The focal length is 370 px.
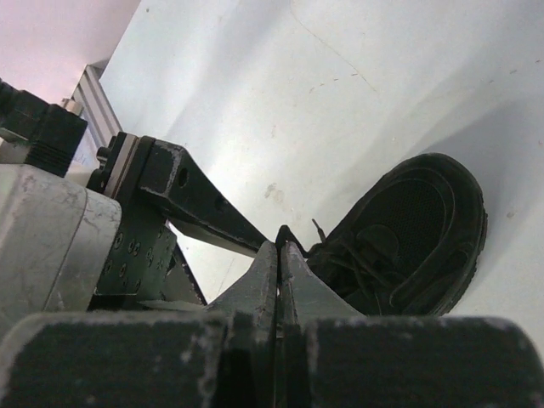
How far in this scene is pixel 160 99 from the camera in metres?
0.52

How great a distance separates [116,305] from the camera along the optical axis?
0.15 metres

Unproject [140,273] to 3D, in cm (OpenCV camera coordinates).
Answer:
(-6.0, 3.2, 16.9)

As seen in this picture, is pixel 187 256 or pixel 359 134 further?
pixel 187 256

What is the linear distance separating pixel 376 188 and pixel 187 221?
15.7 cm

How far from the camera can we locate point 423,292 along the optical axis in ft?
0.82

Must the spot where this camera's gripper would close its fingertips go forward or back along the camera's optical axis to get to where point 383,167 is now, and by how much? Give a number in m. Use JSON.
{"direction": "forward", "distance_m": 0.172}

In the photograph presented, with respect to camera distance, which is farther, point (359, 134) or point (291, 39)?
point (291, 39)

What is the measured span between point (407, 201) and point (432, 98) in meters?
0.11

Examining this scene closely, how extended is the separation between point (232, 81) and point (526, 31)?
29.3 cm

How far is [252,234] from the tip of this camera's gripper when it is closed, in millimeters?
41

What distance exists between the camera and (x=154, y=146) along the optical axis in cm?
14.3

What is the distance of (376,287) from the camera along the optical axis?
245mm

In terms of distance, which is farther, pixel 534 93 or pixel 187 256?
pixel 187 256

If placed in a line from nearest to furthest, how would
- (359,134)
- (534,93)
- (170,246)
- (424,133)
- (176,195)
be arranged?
(176,195) < (170,246) < (534,93) < (424,133) < (359,134)

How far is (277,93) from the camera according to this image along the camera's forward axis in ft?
1.29

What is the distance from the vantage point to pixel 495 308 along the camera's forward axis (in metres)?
0.27

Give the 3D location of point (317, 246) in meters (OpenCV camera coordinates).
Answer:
(0.036, 0.034, 0.290)

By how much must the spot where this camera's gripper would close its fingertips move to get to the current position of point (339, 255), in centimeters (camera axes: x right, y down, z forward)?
(4.5, 1.9, 11.2)

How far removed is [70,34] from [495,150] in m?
0.64

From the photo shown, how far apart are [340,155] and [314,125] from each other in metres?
0.04

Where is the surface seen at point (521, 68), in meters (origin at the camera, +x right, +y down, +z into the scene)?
(0.181, -0.099, 0.259)

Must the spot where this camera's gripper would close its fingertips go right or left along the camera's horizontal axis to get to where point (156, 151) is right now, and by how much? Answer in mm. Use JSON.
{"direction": "left", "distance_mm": 47}

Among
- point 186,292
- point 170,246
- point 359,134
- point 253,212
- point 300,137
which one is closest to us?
point 170,246

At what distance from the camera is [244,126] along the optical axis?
1.389 feet

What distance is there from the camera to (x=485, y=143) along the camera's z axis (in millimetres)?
272

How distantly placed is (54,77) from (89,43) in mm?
89
